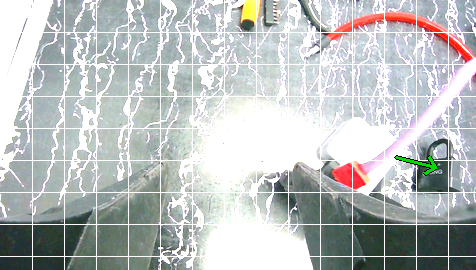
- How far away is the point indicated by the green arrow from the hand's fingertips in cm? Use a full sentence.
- The point indicated by the green arrow sits 39.2 cm from the gripper's fingertips.
